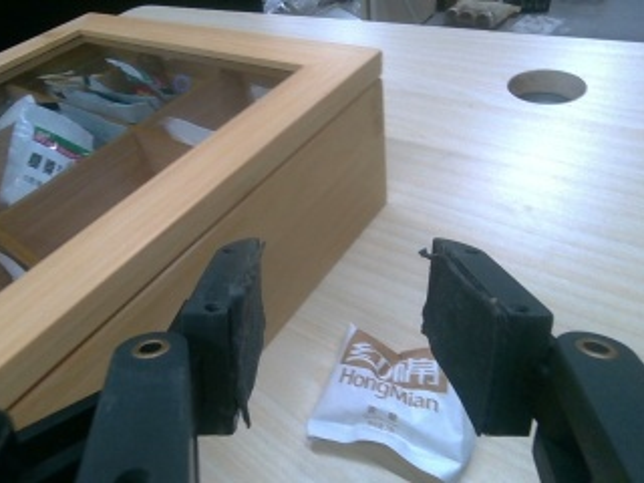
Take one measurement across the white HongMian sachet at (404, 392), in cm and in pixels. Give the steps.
Real size ~ 3.8 cm
Edge pixels: (387, 446), (419, 348)
Size in pixels = sqrt((419 - 387)**2 + (446 - 348)**2) = 103 px
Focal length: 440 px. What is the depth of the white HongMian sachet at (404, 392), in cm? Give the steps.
Depth = focal length * real size / size in pixels = 440 * 3.8 / 103 = 16.2 cm
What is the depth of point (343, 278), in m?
0.214
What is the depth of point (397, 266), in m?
0.214
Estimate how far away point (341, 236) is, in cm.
21.4
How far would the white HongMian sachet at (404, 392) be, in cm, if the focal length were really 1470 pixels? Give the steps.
Depth = focal length * real size / size in pixels = 1470 * 3.8 / 103 = 54.2 cm
